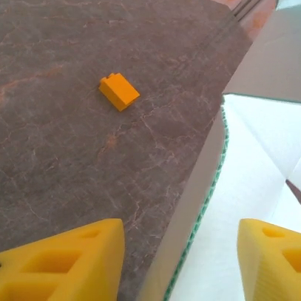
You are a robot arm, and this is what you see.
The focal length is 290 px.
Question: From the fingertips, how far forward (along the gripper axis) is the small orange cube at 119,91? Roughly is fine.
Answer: The remaining forward travel before the fingers are even with the small orange cube at 119,91 is 26 centimetres.

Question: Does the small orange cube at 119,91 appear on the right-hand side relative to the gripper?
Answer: No.

